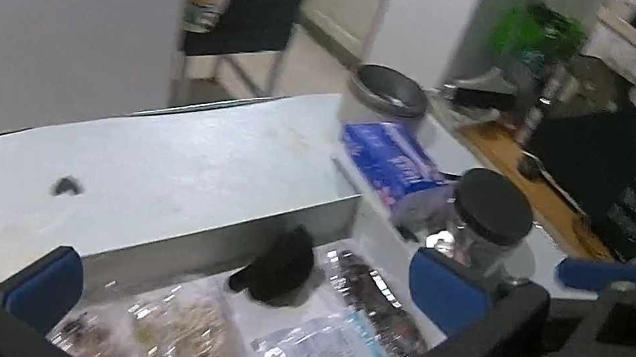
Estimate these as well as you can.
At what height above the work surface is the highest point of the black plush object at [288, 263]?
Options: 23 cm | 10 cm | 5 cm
5 cm
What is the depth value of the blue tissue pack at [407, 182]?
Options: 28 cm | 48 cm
48 cm
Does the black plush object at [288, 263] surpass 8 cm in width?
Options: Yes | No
No
